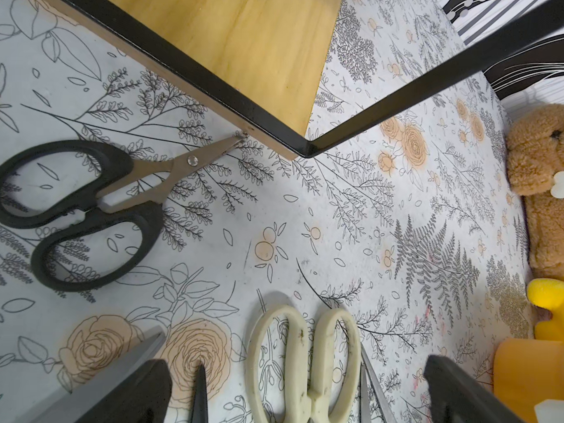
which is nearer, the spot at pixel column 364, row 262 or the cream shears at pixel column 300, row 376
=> cream shears at pixel column 300, row 376
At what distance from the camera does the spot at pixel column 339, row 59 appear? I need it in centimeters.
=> 23.7
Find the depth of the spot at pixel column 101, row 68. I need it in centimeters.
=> 13.8
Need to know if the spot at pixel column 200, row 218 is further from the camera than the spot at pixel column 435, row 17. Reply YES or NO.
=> NO
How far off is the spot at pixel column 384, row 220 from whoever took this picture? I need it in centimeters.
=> 23.6
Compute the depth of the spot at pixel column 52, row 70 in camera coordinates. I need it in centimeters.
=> 12.7
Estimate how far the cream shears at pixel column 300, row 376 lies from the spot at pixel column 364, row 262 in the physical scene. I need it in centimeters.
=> 9.3
